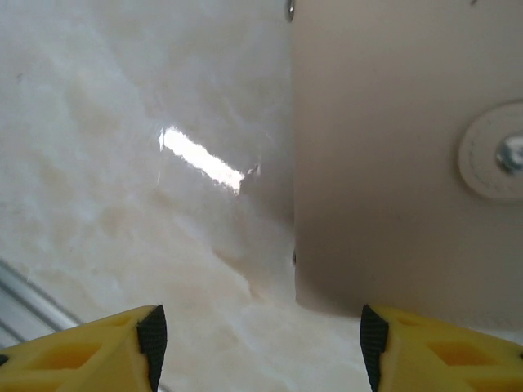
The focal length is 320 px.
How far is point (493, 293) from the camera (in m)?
0.093
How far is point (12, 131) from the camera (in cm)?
13.7
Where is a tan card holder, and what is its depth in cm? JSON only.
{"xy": [400, 163], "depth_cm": 9.1}
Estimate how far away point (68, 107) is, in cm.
12.5
